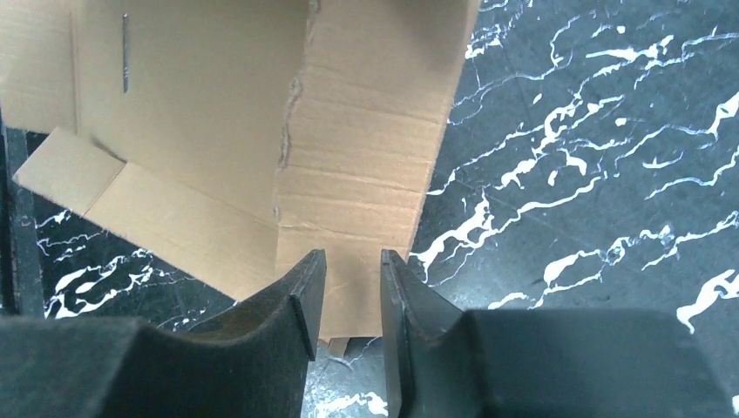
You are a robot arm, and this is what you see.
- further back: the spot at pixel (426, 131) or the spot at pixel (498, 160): spot at pixel (498, 160)
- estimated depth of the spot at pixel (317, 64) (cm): 14.2
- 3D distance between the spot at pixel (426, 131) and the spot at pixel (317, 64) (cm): 5.0
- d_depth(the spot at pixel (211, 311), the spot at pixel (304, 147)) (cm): 11.5
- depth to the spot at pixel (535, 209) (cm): 25.5
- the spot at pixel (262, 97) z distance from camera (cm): 24.2
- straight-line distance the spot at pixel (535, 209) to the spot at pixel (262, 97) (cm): 19.5
